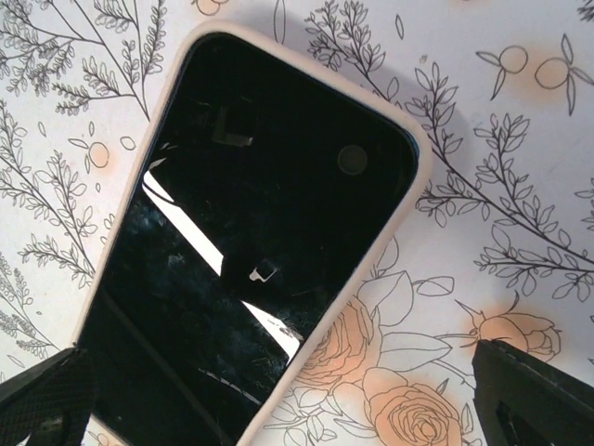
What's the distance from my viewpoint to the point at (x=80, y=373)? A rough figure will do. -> ~9 cm
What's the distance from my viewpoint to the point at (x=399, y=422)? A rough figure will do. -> ~12 cm
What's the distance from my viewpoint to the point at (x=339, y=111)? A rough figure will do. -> ~10 cm
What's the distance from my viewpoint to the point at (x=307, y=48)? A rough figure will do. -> ~11 cm
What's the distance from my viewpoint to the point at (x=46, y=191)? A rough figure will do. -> ~15 cm
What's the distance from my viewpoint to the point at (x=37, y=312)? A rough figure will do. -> ~16 cm
